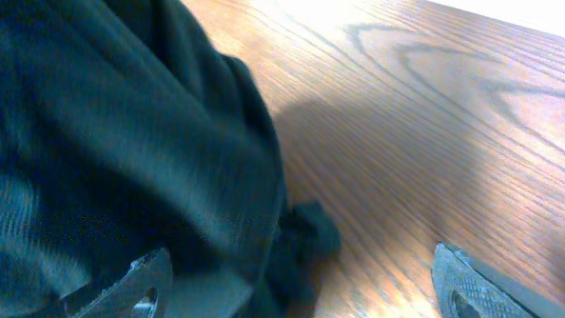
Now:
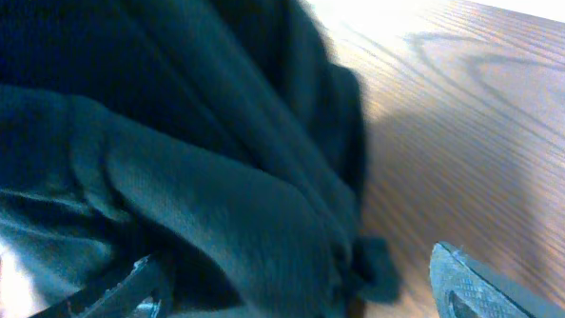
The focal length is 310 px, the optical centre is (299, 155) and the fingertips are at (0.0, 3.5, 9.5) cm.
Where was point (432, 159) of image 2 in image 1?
[363, 141]
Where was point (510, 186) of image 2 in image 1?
[430, 163]
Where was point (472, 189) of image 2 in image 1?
[397, 168]
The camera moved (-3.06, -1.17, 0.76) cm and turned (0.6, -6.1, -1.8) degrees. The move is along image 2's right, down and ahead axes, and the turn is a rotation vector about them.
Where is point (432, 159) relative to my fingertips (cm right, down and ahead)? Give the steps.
Match in image 1: (363, 141)
Lens distortion: small
Corrected for the turn = (363, 141) rotated by (-0.6, 6.1, 1.8) degrees = (399, 147)
Parallax in x = 399 - 432 = -33 px
Pixels from centre = 399 - 299 = 100 px
Depth = (focal length · move right - pixels from centre · move ahead) / parallax = (310 · (-3.06) - 100 · 0.76) / (-33) = (-948.6 - 76) / (-33) = -1024.6 / (-33) = 31.0 cm
Right of the camera = (x - centre x) · depth / focal length = (432 - 299) · 31.0 / 310 = 13.3 cm
Down from the camera = (y - centre y) · depth / focal length = (159 - 155) · 31.0 / 310 = 0.4 cm
From the fingertips = (right, down, depth) - fingertips = (13.3, 0.4, 31.0) - (0.0, 3.5, 9.5) = (13.3, -3.1, 21.5) cm
Between the fingers? no
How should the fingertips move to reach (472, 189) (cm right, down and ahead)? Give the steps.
Match in image 1: (397, 168)
Lens distortion: small
Corrected for the turn = (397, 168) rotated by (-0.6, 6.1, 1.8) degrees = (434, 176)
Parallax in x = 434 - 472 = -38 px
Pixels from centre = 434 - 299 = 135 px
Depth = (focal length · move right - pixels from centre · move ahead) / parallax = (310 · (-3.06) - 135 · 0.76) / (-38) = (-948.6 - 102.6) / (-38) = -1051.2 / (-38) = 27.7 cm
Right of the camera = (x - centre x) · depth / focal length = (472 - 299) · 27.7 / 310 = 15.5 cm
Down from the camera = (y - centre y) · depth / focal length = (189 - 155) · 27.7 / 310 = 3.0 cm
From the fingertips = (right, down, depth) - fingertips = (15.5, 3.0, 27.7) - (0.0, 3.5, 9.5) = (15.5, -0.5, 18.2) cm
Between the fingers? no
